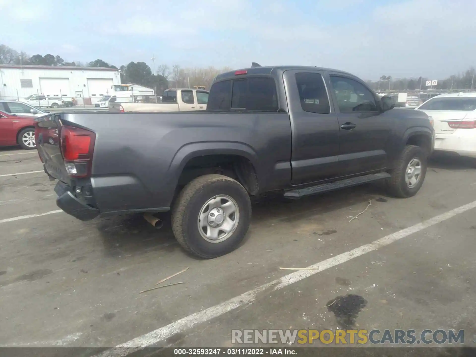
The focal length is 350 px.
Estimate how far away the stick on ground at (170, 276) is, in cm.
327.0
